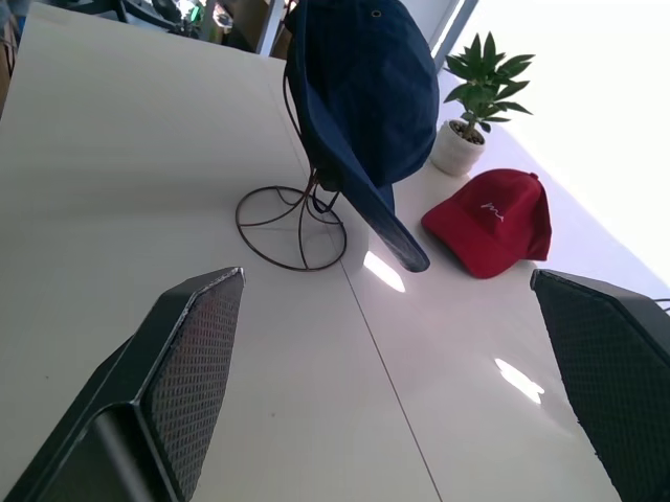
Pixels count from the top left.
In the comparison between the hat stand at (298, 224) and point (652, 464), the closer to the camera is point (652, 464).
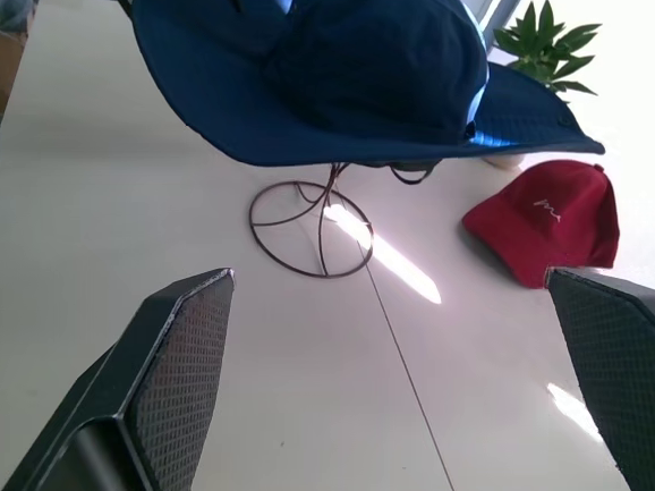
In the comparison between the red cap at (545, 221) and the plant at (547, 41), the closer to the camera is the red cap.
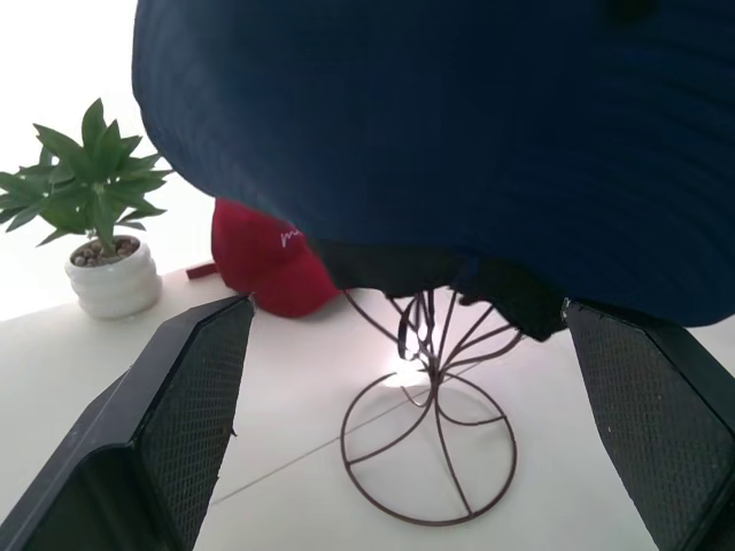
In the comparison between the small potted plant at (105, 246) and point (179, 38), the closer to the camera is point (179, 38).
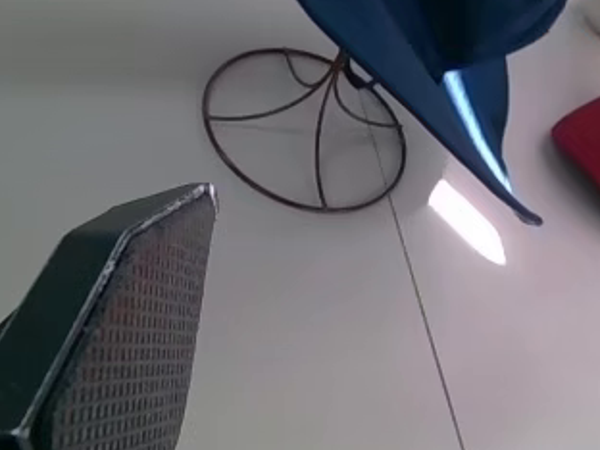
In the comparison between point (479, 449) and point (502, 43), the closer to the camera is point (502, 43).
